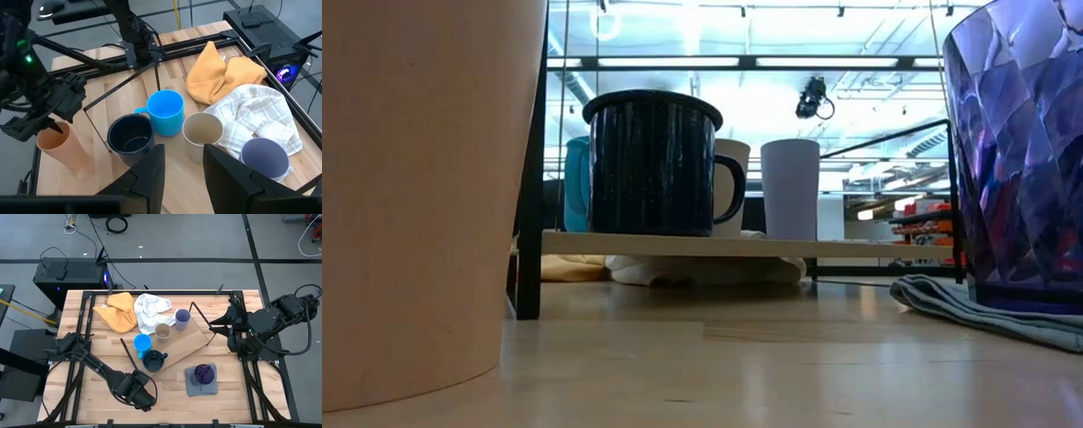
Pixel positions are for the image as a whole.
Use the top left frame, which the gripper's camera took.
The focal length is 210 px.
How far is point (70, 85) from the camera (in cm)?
38.0
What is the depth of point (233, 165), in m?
0.08
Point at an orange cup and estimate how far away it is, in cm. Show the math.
Location: (60, 146)
Edge pixels: (58, 161), (76, 137)
Apparent size = sqrt((76 - 58)**2 + (161 - 137)**2) = 30 px
Real size ~ 6.9 cm
Depth = focal length * real size / apparent size = 210 * 6.9 / 30 = 48.3 cm
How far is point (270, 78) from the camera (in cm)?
68.0
